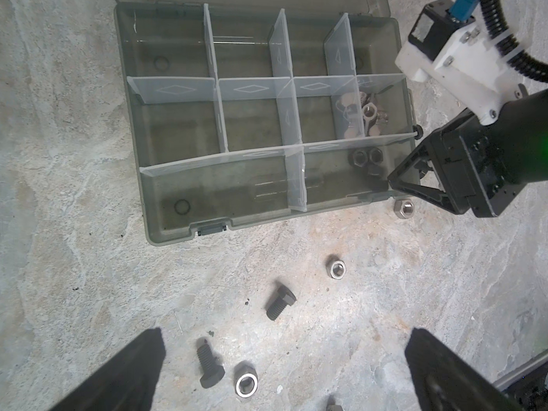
Prompt: From the camera's view, does putting your hand on the right side of the black screw at (284,299) and pushing move the black screw at (284,299) toward the silver nut at (403,205)?
Response: no

Prompt: Moving the silver nut at (403,205) away from the photo's centre by pushing: which side is the pusher on, right or left?
Response: left

